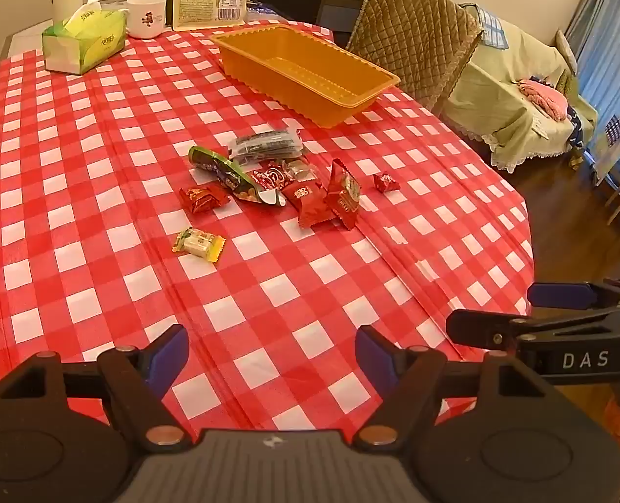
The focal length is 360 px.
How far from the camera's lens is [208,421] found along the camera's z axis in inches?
9.48

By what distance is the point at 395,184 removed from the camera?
46.1 cm

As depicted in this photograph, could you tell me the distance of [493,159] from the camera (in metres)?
1.955

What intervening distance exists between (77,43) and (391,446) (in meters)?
0.651

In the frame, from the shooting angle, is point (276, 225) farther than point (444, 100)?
No

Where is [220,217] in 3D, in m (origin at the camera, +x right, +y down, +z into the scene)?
(-0.091, -0.035, 0.364)

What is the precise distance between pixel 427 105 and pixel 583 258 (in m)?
1.836

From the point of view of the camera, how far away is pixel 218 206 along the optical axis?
1.216 feet

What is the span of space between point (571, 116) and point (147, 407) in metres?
3.680

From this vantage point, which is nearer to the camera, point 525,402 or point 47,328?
point 525,402

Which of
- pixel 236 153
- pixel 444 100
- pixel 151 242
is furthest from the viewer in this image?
pixel 444 100

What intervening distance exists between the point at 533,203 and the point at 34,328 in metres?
2.662

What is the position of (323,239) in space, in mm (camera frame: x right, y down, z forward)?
(14, -13, 383)

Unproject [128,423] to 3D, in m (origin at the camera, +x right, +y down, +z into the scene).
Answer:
(-0.036, 0.035, 0.061)

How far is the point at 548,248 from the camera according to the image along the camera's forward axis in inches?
75.01

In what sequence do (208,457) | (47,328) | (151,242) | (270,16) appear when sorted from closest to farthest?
(208,457) < (47,328) < (151,242) < (270,16)

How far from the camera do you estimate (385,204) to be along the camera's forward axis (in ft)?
1.468

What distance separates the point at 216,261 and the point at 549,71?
13.105 feet

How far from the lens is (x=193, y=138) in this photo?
433 millimetres

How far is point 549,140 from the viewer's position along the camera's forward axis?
2283 millimetres

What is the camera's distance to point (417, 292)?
367 mm

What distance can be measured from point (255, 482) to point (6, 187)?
0.438 metres
